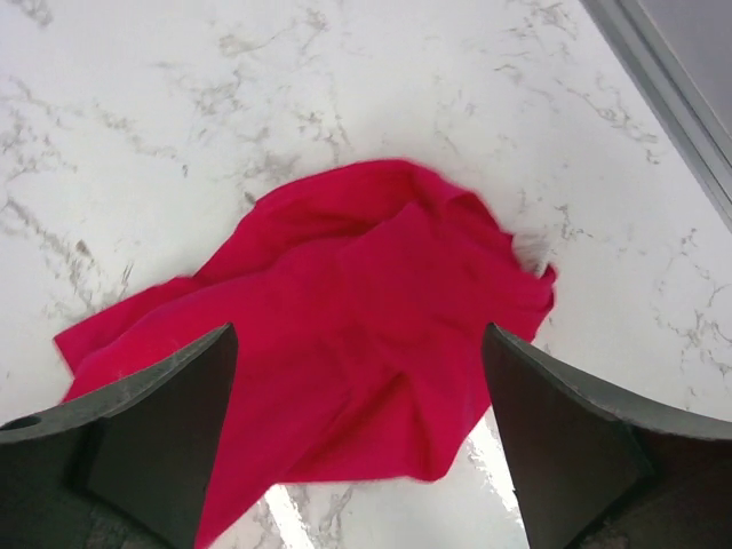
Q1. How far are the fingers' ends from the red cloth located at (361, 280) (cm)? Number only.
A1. 13

